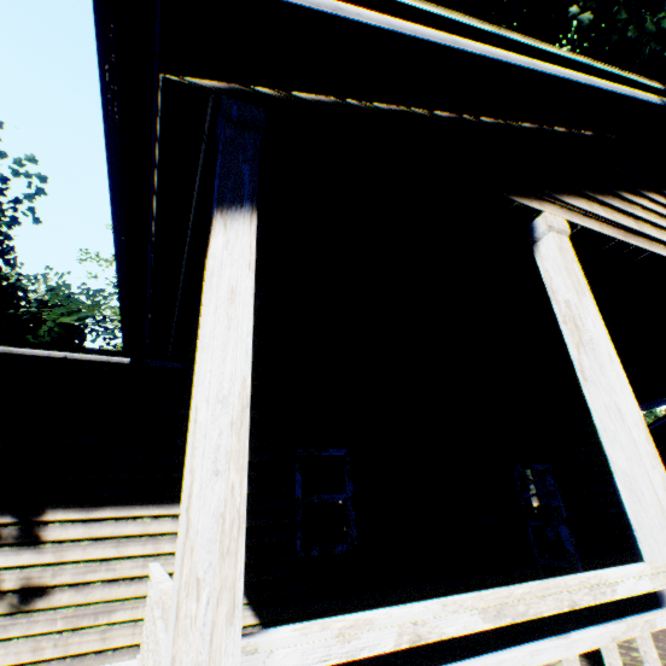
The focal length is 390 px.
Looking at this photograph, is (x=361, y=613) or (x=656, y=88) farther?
(x=656, y=88)

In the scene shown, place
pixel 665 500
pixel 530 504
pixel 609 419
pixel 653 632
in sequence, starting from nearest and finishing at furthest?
pixel 665 500
pixel 609 419
pixel 653 632
pixel 530 504

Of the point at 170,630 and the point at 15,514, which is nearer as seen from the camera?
the point at 170,630

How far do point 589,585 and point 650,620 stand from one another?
0.42 meters

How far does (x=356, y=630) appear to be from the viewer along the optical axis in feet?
4.29

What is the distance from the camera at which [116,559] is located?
5.00m

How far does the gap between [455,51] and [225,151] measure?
1.66 metres

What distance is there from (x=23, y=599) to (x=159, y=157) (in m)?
5.30

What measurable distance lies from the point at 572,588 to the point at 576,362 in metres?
1.48

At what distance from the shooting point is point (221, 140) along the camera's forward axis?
6.71ft

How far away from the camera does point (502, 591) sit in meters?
1.60

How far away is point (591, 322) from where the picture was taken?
2.68 m

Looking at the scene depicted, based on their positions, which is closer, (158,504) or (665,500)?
(665,500)

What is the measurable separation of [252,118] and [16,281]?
38.8 metres

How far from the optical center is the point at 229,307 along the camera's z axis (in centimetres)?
159

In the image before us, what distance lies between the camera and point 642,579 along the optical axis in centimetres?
193

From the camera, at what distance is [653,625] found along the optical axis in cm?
184

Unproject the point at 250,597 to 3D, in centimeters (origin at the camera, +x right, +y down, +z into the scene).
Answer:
(-116, 369, 540)

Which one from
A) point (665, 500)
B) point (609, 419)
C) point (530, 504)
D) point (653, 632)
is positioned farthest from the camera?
point (530, 504)

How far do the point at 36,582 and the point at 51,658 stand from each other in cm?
82

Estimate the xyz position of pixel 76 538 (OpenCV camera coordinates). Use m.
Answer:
(-3.25, 2.60, 4.93)

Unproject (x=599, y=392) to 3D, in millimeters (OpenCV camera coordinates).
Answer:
(1749, 392, 2521)

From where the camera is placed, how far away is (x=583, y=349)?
2.65 metres
